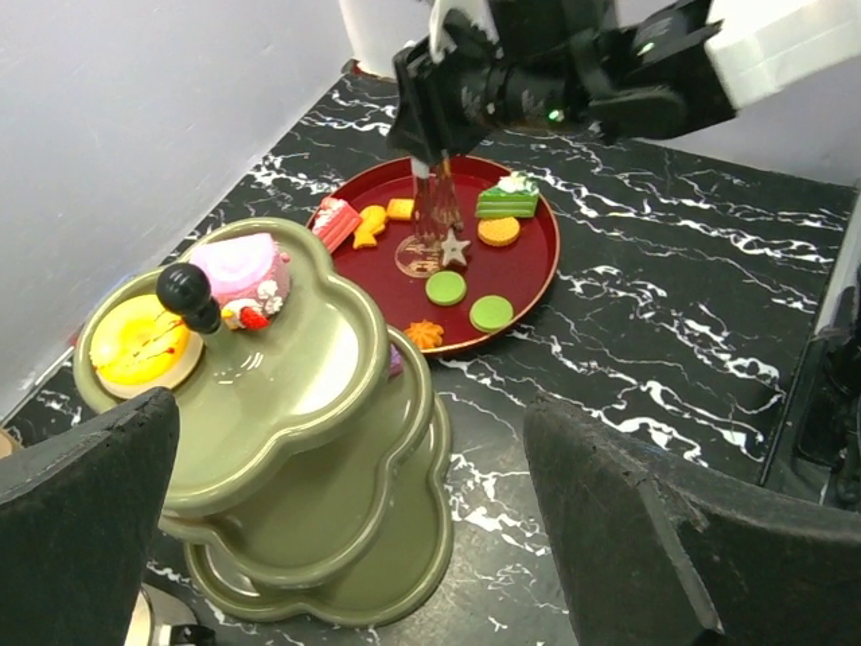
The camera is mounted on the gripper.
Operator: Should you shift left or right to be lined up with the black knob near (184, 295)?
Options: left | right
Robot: left
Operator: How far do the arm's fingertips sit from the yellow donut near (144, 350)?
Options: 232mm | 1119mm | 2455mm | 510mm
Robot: 232mm
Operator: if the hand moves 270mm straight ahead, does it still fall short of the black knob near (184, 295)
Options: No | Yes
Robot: No
